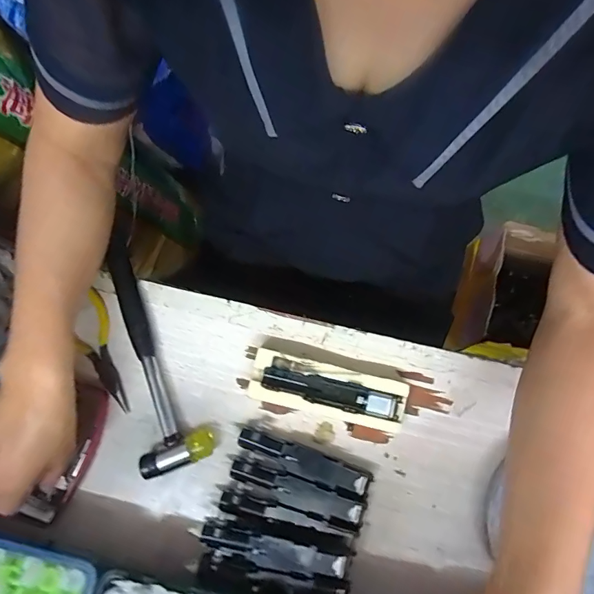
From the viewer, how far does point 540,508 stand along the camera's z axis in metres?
0.23

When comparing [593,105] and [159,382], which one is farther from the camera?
[159,382]

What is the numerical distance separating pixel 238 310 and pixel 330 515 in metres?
0.20

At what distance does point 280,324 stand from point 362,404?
0.11m

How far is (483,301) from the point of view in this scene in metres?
0.73

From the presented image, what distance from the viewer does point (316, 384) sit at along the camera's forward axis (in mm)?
348

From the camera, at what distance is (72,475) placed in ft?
1.17

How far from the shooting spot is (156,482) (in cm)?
35.4

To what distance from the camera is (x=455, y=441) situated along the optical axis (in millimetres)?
358

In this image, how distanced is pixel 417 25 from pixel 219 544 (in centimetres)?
38.5

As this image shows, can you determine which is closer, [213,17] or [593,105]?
[593,105]

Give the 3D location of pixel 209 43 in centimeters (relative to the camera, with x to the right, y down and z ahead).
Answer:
(-5.1, -14.8, 22.8)

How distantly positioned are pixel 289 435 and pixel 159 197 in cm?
55.6

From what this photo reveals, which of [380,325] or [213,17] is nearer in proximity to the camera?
[213,17]

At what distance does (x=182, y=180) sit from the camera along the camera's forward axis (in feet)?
3.04

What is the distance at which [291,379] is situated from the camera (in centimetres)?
34.9

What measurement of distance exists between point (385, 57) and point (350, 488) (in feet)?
1.06

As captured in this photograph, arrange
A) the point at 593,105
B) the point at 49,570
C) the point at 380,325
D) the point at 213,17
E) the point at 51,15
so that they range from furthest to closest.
the point at 380,325 > the point at 49,570 > the point at 51,15 > the point at 213,17 > the point at 593,105

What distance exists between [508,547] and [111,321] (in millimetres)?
362

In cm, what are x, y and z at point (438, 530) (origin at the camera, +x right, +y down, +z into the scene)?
(12.4, 20.4, 34.3)

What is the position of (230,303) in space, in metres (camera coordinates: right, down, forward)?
(-0.065, 0.006, 0.385)

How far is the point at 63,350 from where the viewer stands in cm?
29.7

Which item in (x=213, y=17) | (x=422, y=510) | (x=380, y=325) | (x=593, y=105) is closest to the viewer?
(x=593, y=105)
